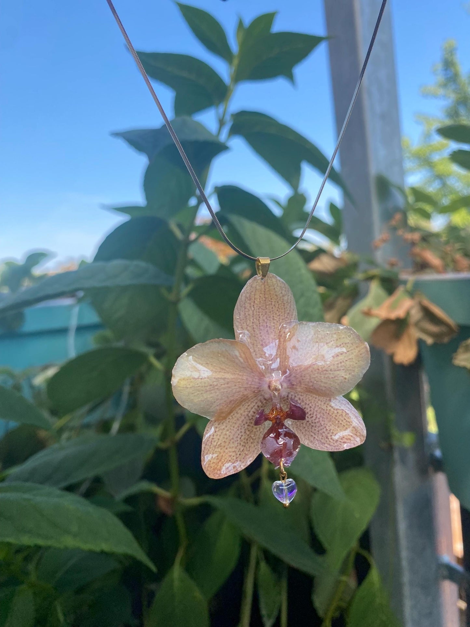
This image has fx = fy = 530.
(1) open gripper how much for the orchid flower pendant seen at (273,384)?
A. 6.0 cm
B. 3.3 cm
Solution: A
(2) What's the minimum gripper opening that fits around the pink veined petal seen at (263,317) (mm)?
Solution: 22 mm
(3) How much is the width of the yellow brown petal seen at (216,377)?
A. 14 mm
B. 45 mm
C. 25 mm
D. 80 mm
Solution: C
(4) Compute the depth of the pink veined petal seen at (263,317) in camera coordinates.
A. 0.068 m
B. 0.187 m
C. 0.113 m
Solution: B
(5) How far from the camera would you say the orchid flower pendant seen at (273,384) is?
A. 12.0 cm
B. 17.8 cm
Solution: B
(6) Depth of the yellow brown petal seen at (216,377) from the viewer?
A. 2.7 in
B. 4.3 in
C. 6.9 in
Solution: C
